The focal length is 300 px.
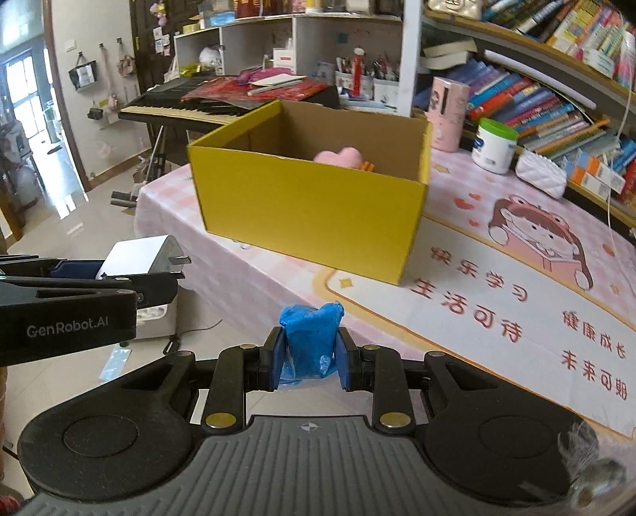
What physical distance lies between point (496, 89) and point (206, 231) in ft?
2.444

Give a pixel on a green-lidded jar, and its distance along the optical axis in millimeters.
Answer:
(495, 145), 488 millimeters

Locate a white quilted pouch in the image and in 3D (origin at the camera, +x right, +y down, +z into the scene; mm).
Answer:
(541, 179), at (498, -182, 470)

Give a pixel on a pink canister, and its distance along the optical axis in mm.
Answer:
(449, 113), 527 mm

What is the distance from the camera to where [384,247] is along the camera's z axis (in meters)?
0.273

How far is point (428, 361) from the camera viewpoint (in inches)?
3.29

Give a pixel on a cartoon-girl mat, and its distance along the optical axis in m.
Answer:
[537, 270], 0.319 m

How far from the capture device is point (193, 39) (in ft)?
3.593

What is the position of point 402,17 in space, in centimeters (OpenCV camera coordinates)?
(22.7, -59.7, 50.2)

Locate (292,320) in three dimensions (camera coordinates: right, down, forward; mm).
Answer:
(-7, 26, 138)

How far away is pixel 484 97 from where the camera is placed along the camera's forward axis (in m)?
0.572

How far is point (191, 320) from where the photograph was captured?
1.161 metres

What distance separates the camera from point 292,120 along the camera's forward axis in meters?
0.432

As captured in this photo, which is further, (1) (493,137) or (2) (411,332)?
(1) (493,137)

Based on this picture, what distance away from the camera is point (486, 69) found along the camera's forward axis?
526 millimetres

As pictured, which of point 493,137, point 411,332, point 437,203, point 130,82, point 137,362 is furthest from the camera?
point 130,82

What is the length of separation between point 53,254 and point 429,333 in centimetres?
221.7

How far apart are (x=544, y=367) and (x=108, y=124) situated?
2864 mm

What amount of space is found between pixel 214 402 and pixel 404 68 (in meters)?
0.785

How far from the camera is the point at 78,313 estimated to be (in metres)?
0.079
